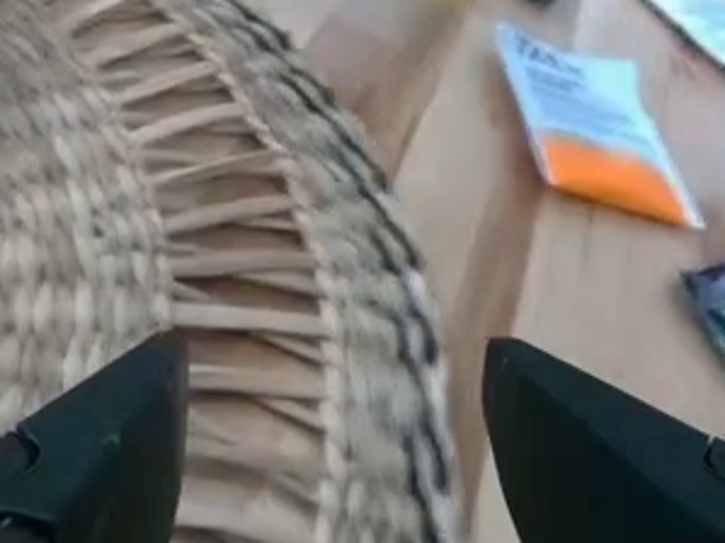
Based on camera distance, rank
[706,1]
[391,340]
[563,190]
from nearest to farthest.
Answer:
1. [391,340]
2. [563,190]
3. [706,1]

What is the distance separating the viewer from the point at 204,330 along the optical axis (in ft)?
0.541

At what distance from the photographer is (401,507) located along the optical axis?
0.518 ft

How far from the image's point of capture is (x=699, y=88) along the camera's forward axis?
333 millimetres

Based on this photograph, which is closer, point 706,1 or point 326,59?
point 326,59

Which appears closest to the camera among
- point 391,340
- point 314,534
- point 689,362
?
point 314,534

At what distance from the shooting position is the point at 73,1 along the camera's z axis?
20.8 cm

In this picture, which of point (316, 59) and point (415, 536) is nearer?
point (415, 536)

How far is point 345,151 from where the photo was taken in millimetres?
211

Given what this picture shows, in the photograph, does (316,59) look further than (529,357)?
Yes

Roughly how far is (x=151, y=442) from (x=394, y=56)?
0.202 metres

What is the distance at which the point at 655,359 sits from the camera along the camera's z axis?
22.2cm

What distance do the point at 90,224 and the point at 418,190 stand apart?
95mm

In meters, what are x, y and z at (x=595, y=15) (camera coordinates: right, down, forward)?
(0.097, -0.107, 0.336)

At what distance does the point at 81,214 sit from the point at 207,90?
56 millimetres

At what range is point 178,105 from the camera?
20.0 centimetres

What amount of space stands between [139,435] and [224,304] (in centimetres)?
9.5

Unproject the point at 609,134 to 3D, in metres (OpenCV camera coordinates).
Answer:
(0.084, -0.047, 0.277)

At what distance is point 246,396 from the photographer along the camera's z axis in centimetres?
15.9

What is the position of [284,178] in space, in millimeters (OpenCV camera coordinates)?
(-20, -24, 198)

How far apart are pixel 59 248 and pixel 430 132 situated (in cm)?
12.4

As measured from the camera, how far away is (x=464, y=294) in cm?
20.7

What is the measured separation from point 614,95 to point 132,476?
10.31 inches
